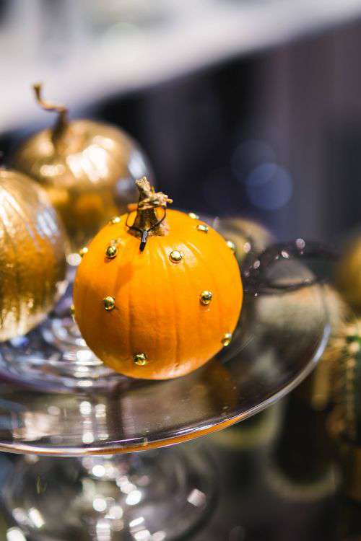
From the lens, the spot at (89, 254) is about 45.7 cm away.
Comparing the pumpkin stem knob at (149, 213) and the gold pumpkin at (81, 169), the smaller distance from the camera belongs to the pumpkin stem knob.
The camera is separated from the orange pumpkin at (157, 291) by 43.9 cm.
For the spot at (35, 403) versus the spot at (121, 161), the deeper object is the spot at (121, 161).
